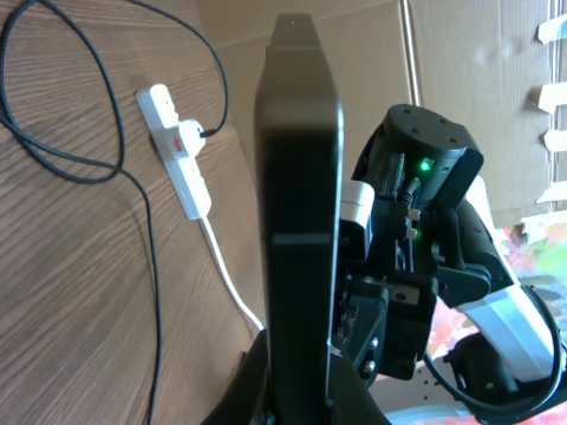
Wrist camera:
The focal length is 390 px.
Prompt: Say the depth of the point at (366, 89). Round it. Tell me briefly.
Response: From where the picture was taken, the point at (366, 89) is about 89 cm away.

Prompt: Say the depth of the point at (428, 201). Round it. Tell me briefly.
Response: From where the picture was taken, the point at (428, 201) is about 27 cm away.

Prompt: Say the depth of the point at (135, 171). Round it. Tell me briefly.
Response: From where the picture was taken, the point at (135, 171) is about 51 cm away.

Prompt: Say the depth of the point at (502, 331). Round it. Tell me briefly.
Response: From where the picture was taken, the point at (502, 331) is about 36 cm away.

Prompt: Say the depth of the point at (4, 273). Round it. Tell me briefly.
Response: From where the picture was taken, the point at (4, 273) is about 31 cm away.

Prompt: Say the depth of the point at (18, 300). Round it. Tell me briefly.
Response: From where the picture was taken, the point at (18, 300) is about 31 cm away.

